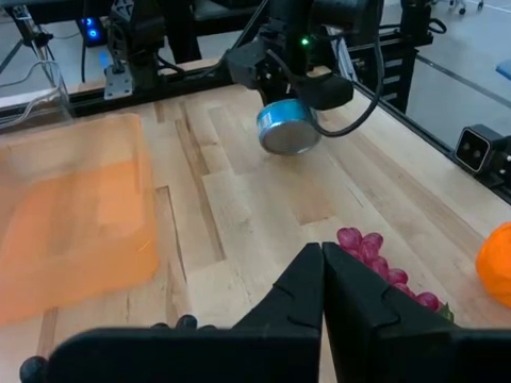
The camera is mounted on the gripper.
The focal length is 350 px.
The left-right offset of the orange tray near (51, 216) with respect to the end effector is 30.9 cm to the left.
In the pointing direction, the distance still to close between the jaws and the orange tray near (51, 216) is 29.3 cm.
